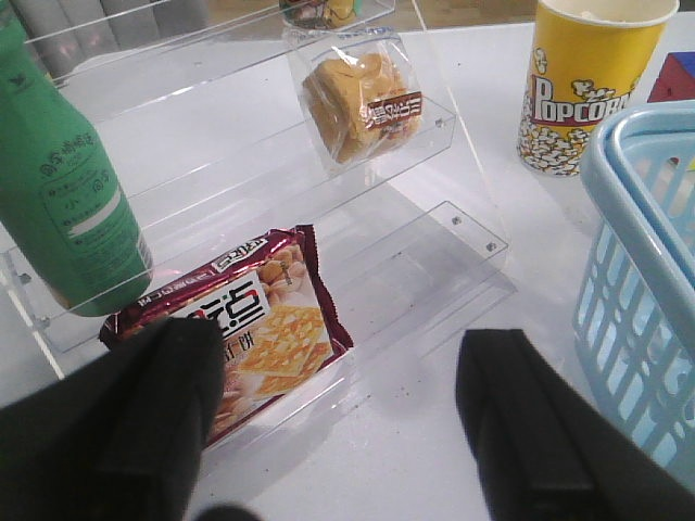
Prompt: Tell me how far into the scene the biscuit packet @ x=244, y=327 sits, measured from the camera.
(A) 5.1 inches (B) 3.1 inches (C) 8.4 inches (D) 13.9 inches
Response: D

Prompt: How far away from the viewer does the surface at x=146, y=493 sit?
(A) 0.8 inches (B) 2.8 inches (C) 1.5 inches (D) 0.4 inches
Response: B

Prompt: Estimate how far the surface at x=405, y=452 lies from the biscuit packet @ x=244, y=327 in the physical scene.
(A) 5.8 inches (B) 24.4 inches (C) 50.1 inches (D) 11.9 inches
Response: A

